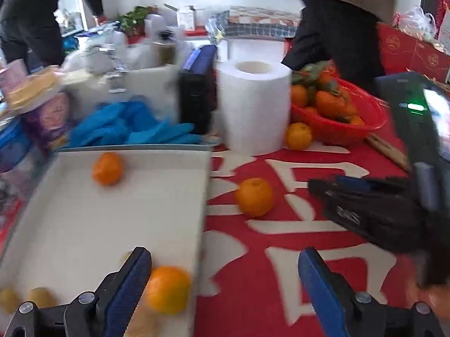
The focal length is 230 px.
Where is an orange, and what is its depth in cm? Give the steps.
Pixel: (253, 193)
Edge pixels: (250, 178), (259, 216)
Apparent size = sqrt((259 - 250)^2 + (216 - 178)^2) = 39 px
Real size ≈ 3.5 cm
Distance from the camera = focal length * real size / apparent size = 230 * 3.5 / 39 = 20.6 cm
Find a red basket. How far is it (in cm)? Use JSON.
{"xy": [327, 130], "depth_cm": 26.1}
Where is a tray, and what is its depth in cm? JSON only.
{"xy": [75, 229], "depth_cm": 20.7}
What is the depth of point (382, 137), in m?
0.308
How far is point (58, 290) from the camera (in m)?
0.163
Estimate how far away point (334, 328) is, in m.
0.065
